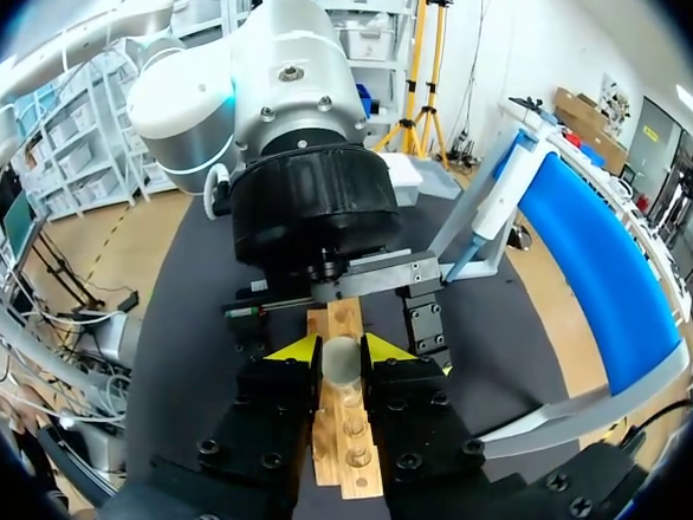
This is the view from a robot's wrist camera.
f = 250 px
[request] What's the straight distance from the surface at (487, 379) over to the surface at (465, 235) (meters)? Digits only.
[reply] 0.289
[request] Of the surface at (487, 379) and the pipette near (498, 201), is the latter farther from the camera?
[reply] No
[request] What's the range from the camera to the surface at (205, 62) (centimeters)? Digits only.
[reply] 12.6
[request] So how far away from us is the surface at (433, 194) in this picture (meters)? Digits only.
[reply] 0.506
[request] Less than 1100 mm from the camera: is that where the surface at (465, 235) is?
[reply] Yes
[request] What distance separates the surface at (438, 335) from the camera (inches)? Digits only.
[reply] 5.6
